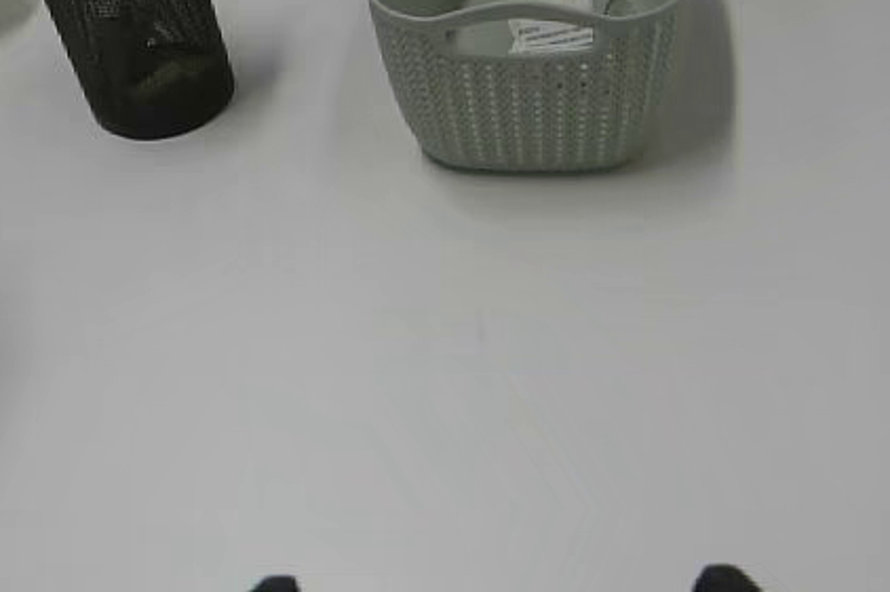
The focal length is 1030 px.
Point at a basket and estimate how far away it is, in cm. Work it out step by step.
Pixel: (481, 106)
Opposite edges: (389, 71), (669, 71)
Size in pixels = 669 − 389 = 280 px
Actual size ≈ 13.0 cm
Distance from the camera = focal length × actual size / size in pixels = 1030 × 13.0 / 280 = 47.8 cm
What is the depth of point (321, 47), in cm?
59.6
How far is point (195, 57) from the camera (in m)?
0.542
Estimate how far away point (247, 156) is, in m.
0.540
